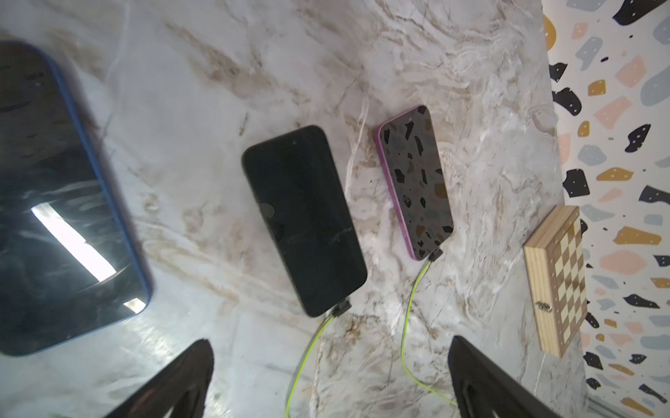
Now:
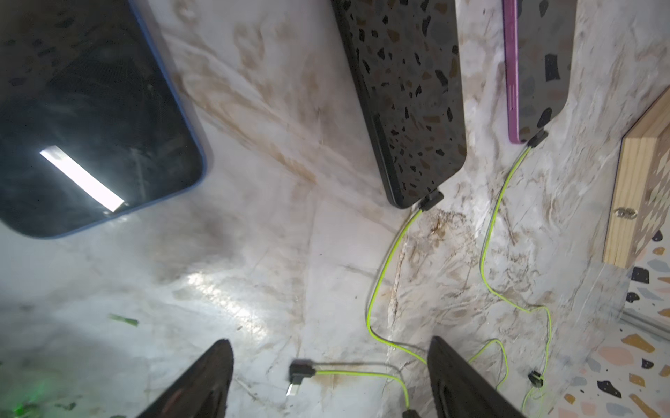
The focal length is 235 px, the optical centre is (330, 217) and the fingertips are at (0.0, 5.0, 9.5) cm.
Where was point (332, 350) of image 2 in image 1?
out of view
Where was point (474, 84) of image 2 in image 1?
[371, 224]
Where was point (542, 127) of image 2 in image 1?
[438, 245]
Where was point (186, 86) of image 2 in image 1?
[145, 247]
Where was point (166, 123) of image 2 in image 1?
[125, 270]
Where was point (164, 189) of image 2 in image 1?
[115, 316]
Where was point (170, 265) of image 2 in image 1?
[110, 370]
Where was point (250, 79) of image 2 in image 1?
[191, 239]
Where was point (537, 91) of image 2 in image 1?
[424, 224]
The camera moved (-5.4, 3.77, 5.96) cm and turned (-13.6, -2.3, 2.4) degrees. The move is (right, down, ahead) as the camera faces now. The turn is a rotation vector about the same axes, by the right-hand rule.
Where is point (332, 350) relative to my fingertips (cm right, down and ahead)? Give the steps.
Match in image 1: out of view, so can't triangulate
Depth: about 18.5 cm
Right of the camera: about 0.1 cm
Down from the camera: about 9.8 cm
From the fingertips = (right, down, depth) - fingertips = (0.1, 9.8, 18.5) - (0.0, 5.0, 9.5) = (0.1, 4.8, 9.0) cm
Between the fingers? no
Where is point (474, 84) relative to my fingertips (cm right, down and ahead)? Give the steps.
Match in image 1: (371, 224)
Lens distortion: small
With the camera's turn undone = (371, 224) rotated by (13.6, 2.3, -2.4) degrees = (381, 165)
Parallax in x = 381 - 474 = -93 px
Pixels from centre = 381 - 330 = 51 px
Depth = (focal length * move right - pixels from centre * move ahead) / parallax = (235 * (-5.4) - 51 * 5.96) / (-93) = (-1269 - 303.96) / (-93) = -1572.96 / (-93) = 16.9 cm
Right of the camera: about 10.4 cm
Down from the camera: about -9.0 cm
From the fingertips = (right, down, depth) - fingertips = (10.4, -9.0, 16.9) - (0.0, 5.0, 9.5) = (10.4, -14.0, 7.4) cm
Between the fingers? no
